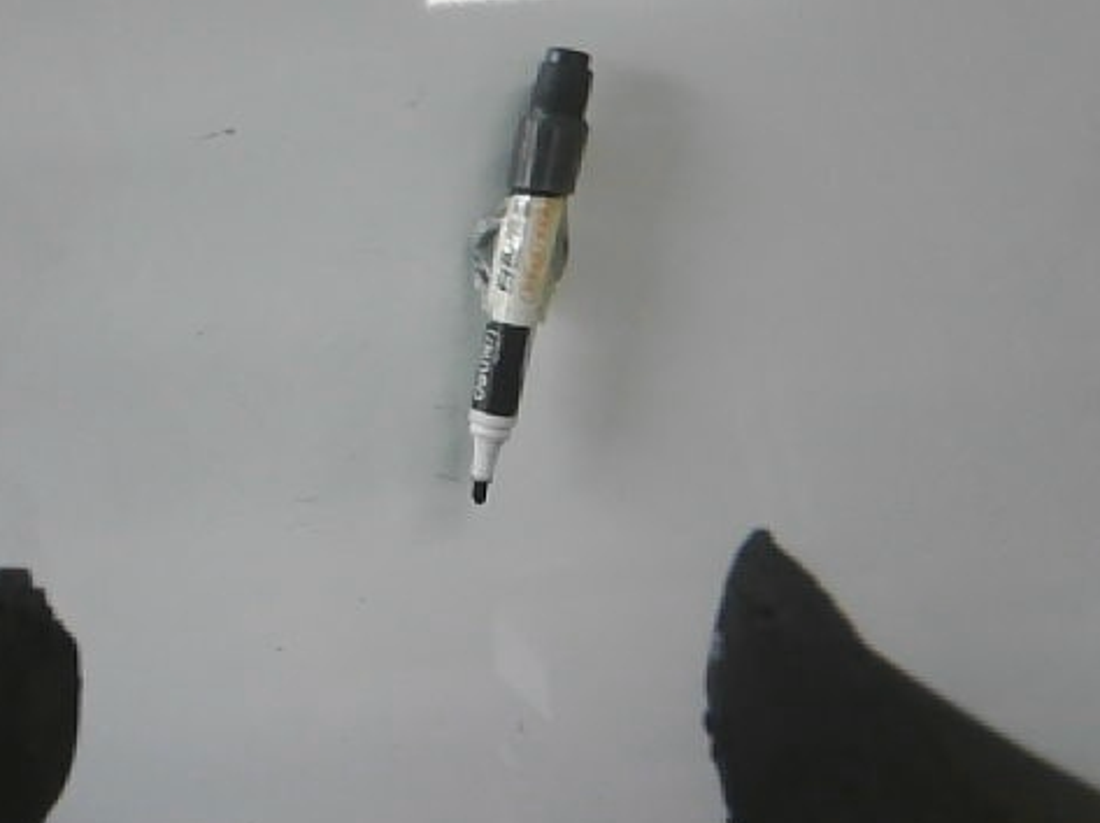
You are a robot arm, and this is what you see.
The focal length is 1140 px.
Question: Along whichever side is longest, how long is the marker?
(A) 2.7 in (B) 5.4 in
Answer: B

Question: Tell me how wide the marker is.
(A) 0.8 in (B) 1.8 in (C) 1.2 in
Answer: A

